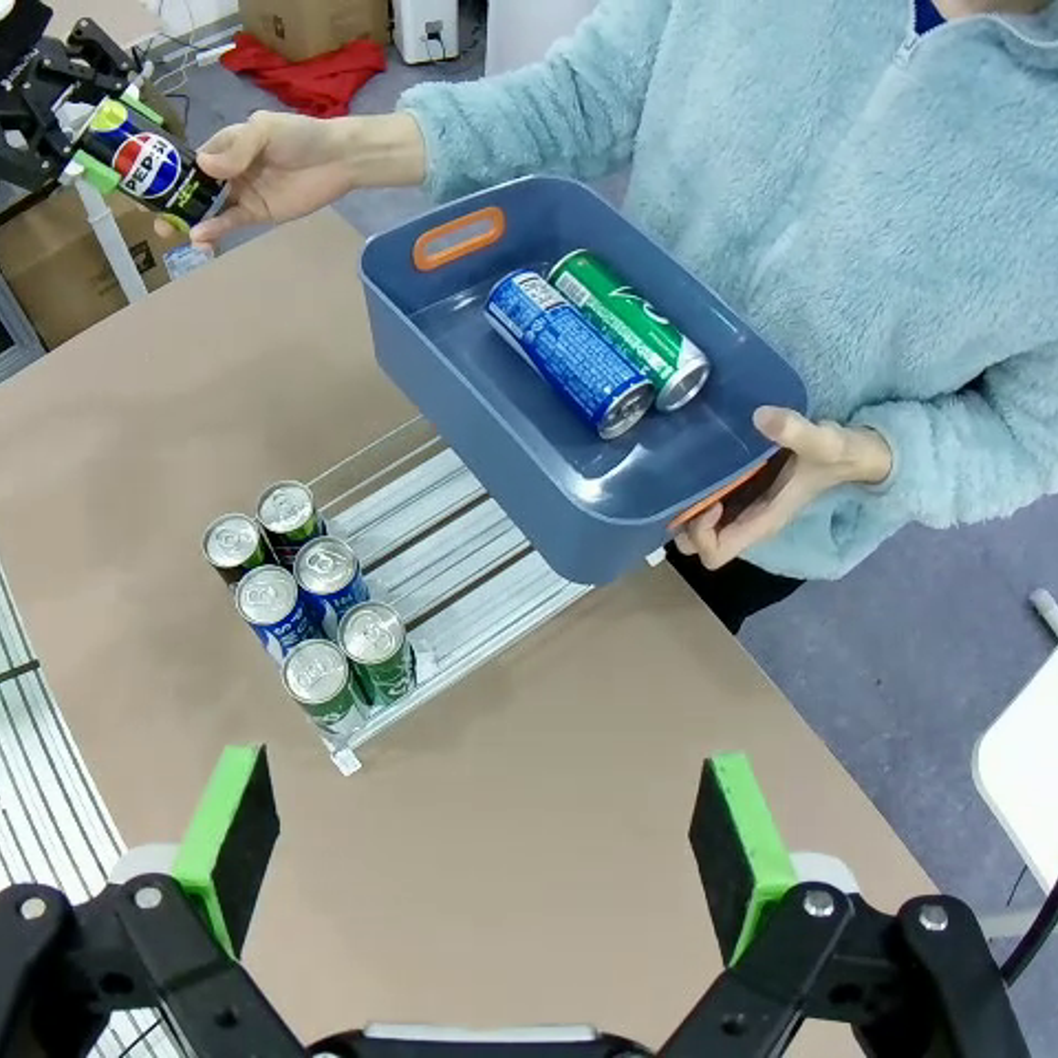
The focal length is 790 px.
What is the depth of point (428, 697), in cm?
72.5
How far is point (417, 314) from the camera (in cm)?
59.3
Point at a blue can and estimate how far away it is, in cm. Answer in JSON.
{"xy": [611, 395], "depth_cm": 50.8}
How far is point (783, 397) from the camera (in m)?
0.509
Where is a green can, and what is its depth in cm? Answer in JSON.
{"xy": [640, 331], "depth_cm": 52.7}
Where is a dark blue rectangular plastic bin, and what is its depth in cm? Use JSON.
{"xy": [455, 252], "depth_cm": 57.4}
